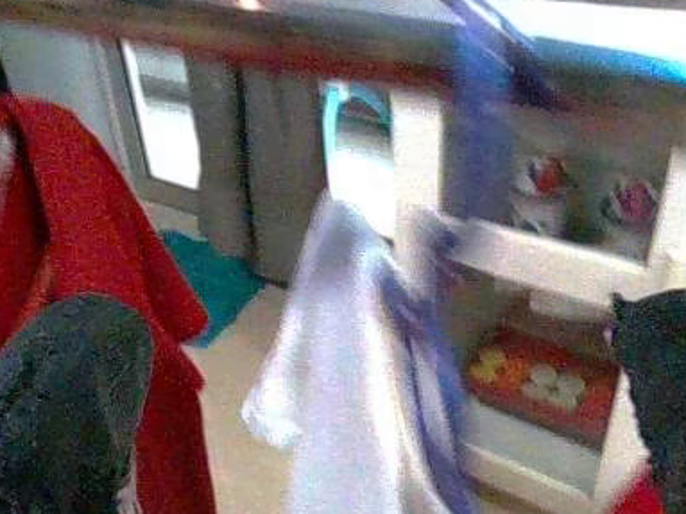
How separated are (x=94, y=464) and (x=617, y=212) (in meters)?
0.82

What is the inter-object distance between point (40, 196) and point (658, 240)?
558mm

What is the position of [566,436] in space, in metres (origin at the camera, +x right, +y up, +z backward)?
(0.312, -0.250, -1.000)

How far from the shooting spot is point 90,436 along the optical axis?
7.7cm

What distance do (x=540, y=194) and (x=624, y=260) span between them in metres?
0.14

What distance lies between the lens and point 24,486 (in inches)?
2.57

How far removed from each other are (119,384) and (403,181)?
0.76 m

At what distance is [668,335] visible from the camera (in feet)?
0.30

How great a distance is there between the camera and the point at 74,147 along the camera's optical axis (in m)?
0.34

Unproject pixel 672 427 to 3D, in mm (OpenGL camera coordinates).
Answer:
(39, -20, -86)

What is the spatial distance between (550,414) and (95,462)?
98.5 centimetres

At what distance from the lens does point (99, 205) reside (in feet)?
1.11

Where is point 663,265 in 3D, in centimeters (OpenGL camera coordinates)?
(30.4, -0.9, -68.3)

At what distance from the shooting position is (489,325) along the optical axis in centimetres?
96.6

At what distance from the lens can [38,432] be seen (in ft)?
0.23

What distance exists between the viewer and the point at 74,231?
0.32 m

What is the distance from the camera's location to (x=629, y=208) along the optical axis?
79.7 cm
